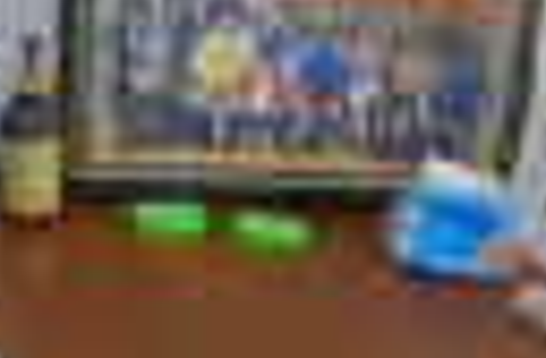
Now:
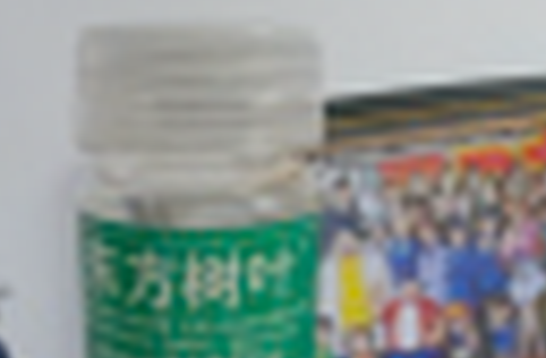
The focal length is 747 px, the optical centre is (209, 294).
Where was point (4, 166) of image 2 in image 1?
out of view
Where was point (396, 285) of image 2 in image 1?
[258, 64]
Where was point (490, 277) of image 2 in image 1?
[334, 77]
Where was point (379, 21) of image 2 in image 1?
out of view
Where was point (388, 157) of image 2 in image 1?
out of view
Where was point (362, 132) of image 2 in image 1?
out of view
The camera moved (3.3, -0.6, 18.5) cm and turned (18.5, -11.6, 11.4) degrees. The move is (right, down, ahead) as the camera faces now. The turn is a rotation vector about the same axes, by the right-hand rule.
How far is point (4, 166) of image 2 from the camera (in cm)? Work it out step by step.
Same point in image 1: out of view, so can't triangulate
Estimated depth: about 71.5 cm
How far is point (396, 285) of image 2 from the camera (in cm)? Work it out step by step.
Same point in image 1: (258, 64)
Lens distortion: too large to triangulate
Estimated depth: about 68.4 cm
